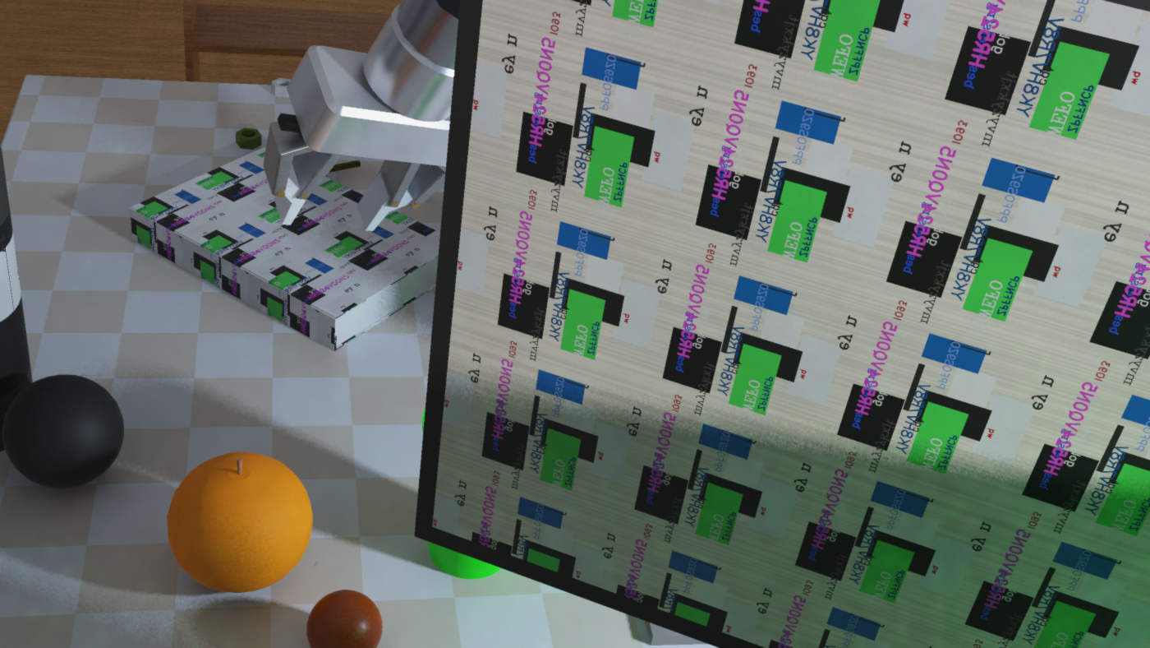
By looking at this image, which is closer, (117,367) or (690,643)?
(690,643)

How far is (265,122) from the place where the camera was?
3.881 feet

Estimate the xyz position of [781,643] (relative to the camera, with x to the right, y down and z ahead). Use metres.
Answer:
(0.092, 0.143, 0.587)

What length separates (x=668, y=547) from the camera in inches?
22.86

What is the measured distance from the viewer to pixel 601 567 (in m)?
0.60

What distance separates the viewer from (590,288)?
524 mm

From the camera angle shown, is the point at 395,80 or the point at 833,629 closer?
the point at 833,629

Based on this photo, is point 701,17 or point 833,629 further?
point 833,629

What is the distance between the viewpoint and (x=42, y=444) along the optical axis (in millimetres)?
739

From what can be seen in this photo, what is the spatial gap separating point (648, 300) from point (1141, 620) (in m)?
0.23

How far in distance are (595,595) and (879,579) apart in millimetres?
135

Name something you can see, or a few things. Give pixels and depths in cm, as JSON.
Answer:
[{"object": "book", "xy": [296, 261], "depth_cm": 95.6}]

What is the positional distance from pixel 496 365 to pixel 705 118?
0.15m

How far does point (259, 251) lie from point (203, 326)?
7.2cm

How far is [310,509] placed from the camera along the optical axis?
2.391ft

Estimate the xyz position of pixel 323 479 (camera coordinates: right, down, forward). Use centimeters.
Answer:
(-15.6, 9.7, 81.6)

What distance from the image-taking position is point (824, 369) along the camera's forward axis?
0.51 m

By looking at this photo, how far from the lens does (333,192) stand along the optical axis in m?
1.04
